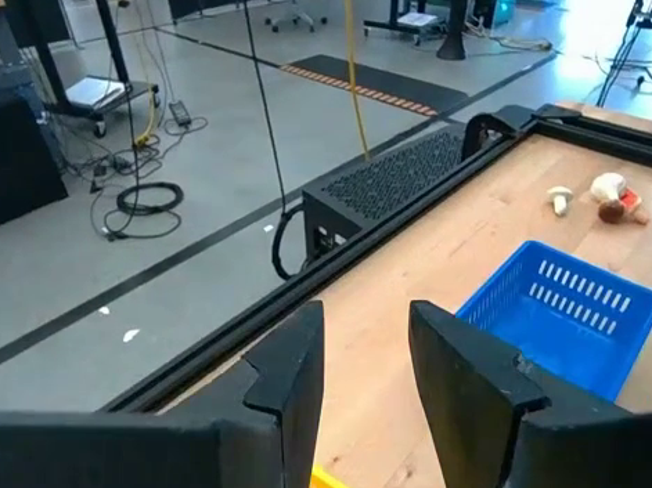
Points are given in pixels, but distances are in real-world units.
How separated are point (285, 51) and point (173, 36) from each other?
1278 mm

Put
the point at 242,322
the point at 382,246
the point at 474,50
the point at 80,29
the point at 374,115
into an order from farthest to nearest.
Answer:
the point at 474,50
the point at 80,29
the point at 374,115
the point at 382,246
the point at 242,322

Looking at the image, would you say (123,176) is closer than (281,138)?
Yes

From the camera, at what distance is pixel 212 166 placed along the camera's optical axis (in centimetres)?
236.3

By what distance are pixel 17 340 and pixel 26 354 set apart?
0.09 metres

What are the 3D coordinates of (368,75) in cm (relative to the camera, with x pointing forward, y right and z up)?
(343.5, 32.7, 128.7)

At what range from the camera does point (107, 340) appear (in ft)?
4.72

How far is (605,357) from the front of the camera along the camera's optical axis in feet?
1.22

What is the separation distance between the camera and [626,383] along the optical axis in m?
0.35

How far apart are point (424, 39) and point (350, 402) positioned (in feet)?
14.35

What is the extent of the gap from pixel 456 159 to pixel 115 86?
8.041 ft

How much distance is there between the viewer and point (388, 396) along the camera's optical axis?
348mm

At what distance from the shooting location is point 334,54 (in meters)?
3.84

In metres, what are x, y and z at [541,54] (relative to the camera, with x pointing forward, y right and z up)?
(3.799, 1.831, 1.607)

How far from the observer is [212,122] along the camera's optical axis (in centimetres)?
282.0

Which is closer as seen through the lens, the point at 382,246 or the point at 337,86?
the point at 382,246

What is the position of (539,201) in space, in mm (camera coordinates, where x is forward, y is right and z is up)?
(564, 268, 54)

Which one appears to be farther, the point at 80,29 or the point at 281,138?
the point at 80,29

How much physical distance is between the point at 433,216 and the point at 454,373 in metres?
0.48

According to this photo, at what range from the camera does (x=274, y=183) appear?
2.21 meters

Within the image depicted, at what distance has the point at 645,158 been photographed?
0.63 m

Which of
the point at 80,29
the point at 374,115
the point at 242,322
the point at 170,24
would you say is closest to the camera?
the point at 242,322
